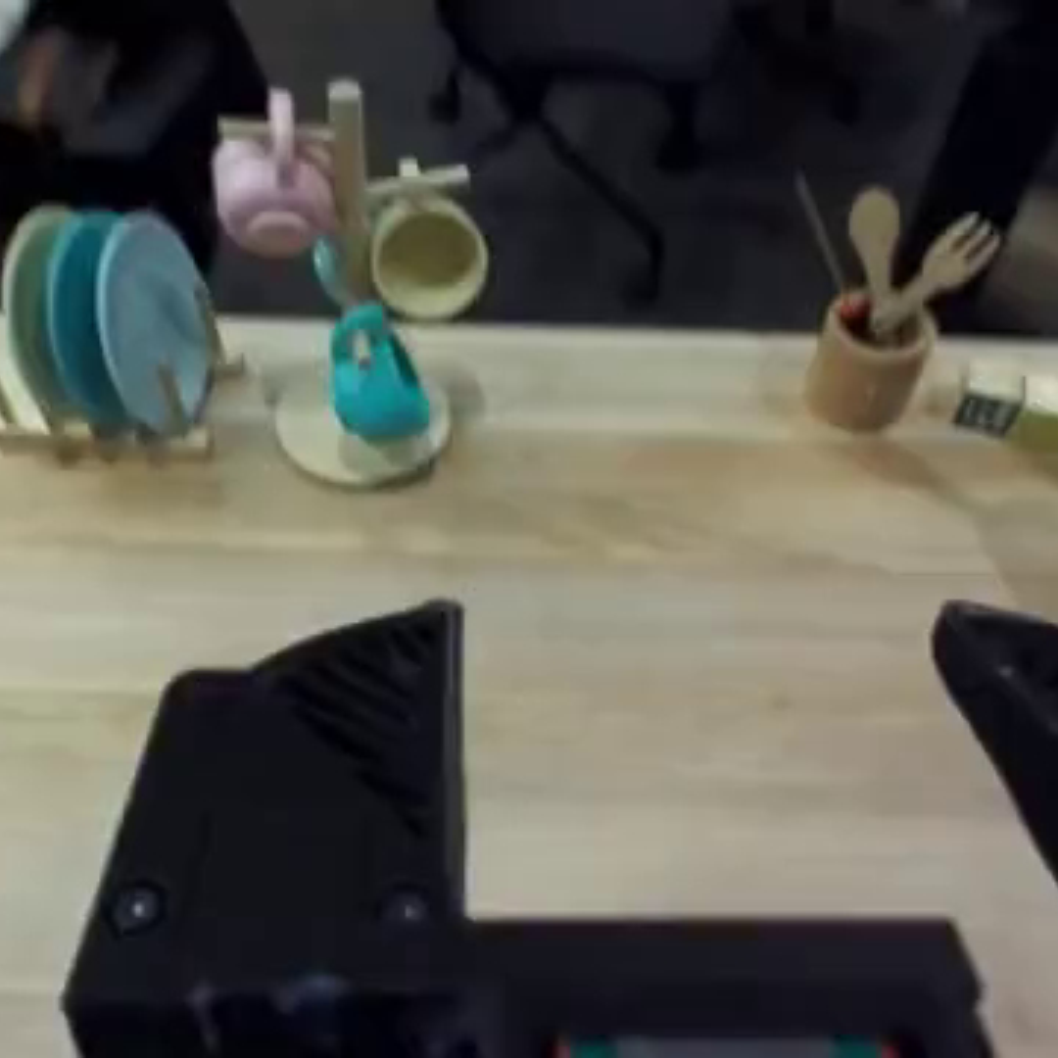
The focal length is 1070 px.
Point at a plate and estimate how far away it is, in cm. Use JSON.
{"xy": [154, 324], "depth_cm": 58.0}
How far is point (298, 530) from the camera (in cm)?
57.9
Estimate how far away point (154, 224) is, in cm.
57.6
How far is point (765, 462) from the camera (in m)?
0.605
